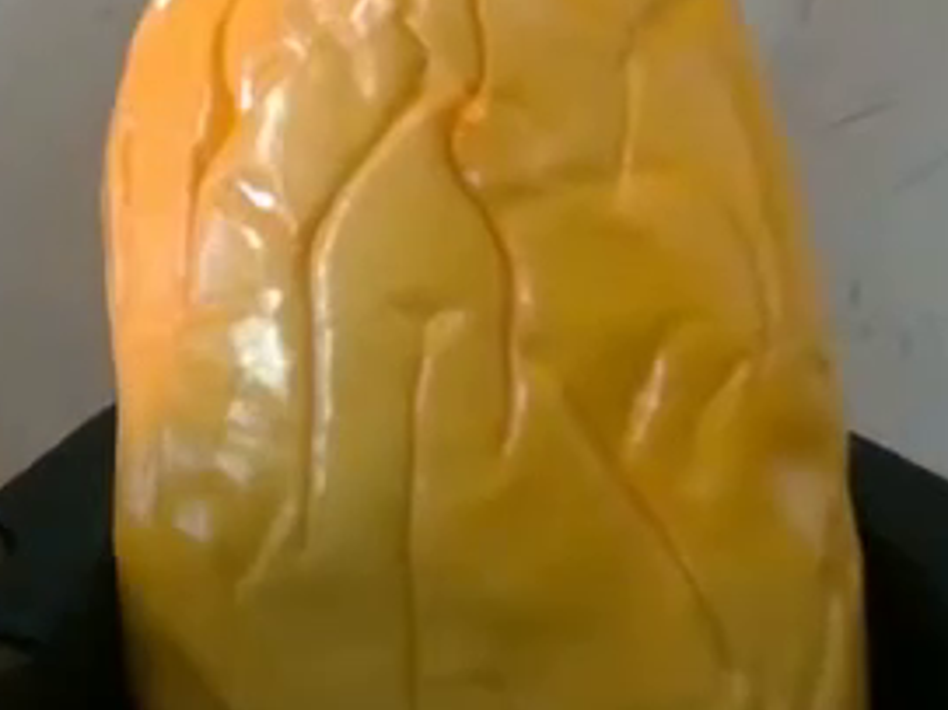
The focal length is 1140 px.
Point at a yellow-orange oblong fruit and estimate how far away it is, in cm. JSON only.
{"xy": [491, 550], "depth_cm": 6.6}
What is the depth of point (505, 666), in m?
0.066
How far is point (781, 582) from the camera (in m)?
0.068
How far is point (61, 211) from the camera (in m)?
0.128
